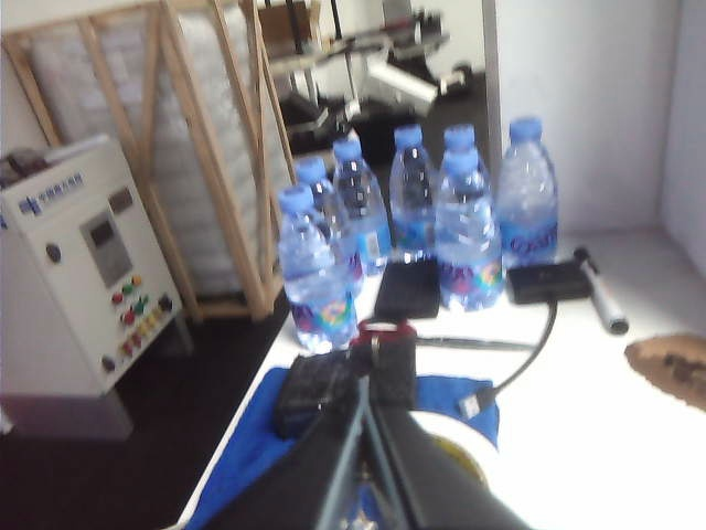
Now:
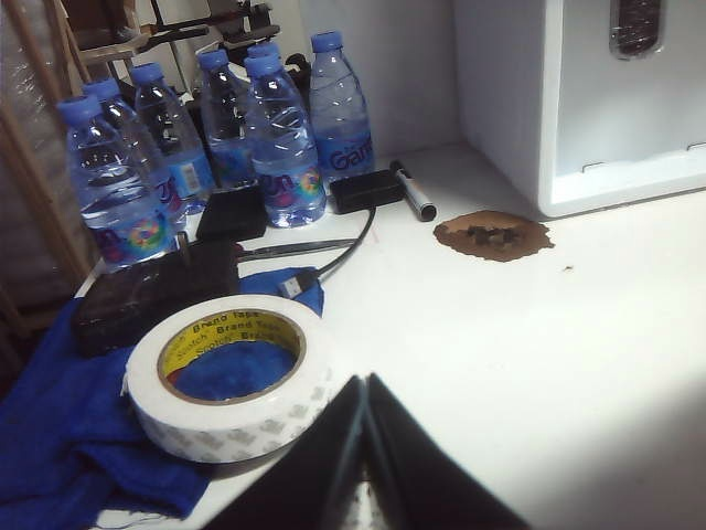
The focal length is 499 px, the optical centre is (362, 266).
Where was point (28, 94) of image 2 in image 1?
[227, 112]
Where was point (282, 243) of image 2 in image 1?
[457, 333]
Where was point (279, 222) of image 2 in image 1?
[453, 304]
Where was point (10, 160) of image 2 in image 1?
[207, 170]
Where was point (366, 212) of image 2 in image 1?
[545, 306]
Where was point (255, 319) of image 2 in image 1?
[433, 443]
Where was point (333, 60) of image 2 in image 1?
[530, 147]
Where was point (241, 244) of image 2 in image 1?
[415, 326]
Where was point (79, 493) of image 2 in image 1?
out of view
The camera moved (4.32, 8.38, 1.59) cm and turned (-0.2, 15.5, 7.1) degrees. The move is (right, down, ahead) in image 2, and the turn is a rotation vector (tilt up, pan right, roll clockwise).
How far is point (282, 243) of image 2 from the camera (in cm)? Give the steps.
Same point in image 1: (457, 333)
Lens distortion: small
Without the rotation = (457, 333) rotated by (0.2, -15.5, -7.1) degrees = (328, 326)
Disparity in y = 326 - 243 = 83 px
Pixels from centre = 326 - 266 = 60 px
Depth = (focal length × move down - pixels from centre × move ahead) / disparity = (499 × 8.38 - 60 × 1.59) / 83 = (4181.62 - 95.4) / 83 = 4086.22 / 83 = 49.2 cm
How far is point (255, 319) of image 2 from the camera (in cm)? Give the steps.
Same point in image 1: (433, 443)
Lens distortion: small
Without the rotation = (433, 443) rotated by (0.2, -15.5, -7.1) degrees = (319, 438)
Disparity in y = 438 - 319 = 119 px
Pixels from centre = 438 - 266 = 172 px
Depth = (focal length × move down - pixels from centre × move ahead) / disparity = (499 × 8.38 - 172 × 1.59) / 119 = (4181.62 - 273.48) / 119 = 3908.14 / 119 = 32.8 cm
